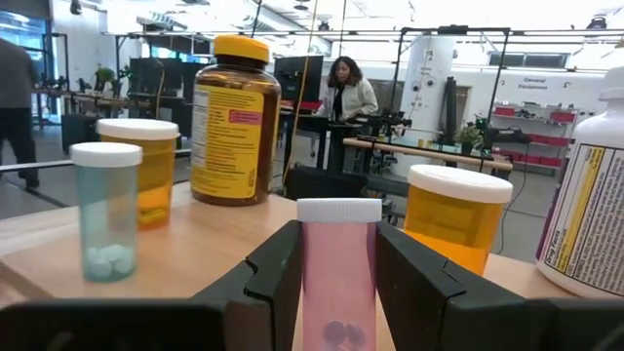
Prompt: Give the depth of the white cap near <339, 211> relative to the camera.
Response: 9.7 centimeters.

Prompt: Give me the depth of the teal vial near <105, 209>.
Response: Close to 13.9 centimeters.

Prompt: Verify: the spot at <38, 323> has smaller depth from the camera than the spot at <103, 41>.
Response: Yes

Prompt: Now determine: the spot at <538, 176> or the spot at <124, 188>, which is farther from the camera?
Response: That would be the spot at <538, 176>.

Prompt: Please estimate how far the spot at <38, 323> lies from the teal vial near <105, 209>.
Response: The distance is about 12.0 centimeters.

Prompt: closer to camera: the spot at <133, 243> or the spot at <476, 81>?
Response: The spot at <133, 243> is closest.

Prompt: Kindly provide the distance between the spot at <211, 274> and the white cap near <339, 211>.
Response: 9.5 centimeters

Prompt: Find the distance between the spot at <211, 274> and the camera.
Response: Estimated at 16.0 centimeters.

